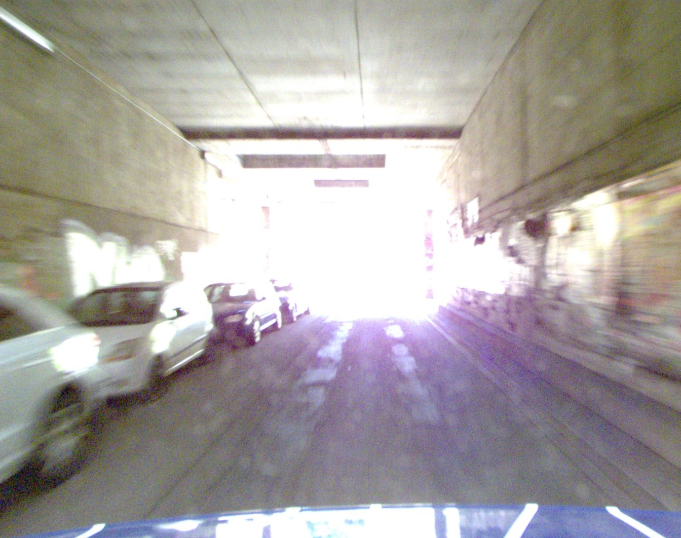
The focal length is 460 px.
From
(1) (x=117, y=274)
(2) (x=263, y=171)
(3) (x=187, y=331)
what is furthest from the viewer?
(2) (x=263, y=171)

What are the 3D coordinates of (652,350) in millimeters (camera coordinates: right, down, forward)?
(2580, 676, 3586)

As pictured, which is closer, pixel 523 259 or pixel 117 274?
pixel 523 259

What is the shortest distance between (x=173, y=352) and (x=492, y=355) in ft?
16.6

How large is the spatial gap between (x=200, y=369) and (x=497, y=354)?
5.07m

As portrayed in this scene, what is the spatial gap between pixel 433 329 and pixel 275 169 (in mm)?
7707

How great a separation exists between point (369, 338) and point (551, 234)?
619 cm

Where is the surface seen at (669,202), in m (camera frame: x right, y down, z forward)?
(2.50, -0.50, 3.30)

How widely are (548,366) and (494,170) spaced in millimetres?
4168

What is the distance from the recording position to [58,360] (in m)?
3.85

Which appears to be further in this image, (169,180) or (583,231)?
(169,180)

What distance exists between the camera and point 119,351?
5664 mm

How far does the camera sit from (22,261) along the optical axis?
6.84m

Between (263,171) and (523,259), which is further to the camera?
(263,171)

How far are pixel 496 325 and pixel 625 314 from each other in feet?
15.3

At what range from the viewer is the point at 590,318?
4.68 m

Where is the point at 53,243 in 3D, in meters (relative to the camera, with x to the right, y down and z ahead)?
(-4.35, -0.38, 7.48)

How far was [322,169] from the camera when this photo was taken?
15731 mm

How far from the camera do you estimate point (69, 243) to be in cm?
780

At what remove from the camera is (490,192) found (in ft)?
28.7

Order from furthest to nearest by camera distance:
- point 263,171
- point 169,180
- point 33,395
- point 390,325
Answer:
point 263,171 → point 390,325 → point 169,180 → point 33,395

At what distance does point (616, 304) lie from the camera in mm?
4052

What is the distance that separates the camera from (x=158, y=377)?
6003 millimetres
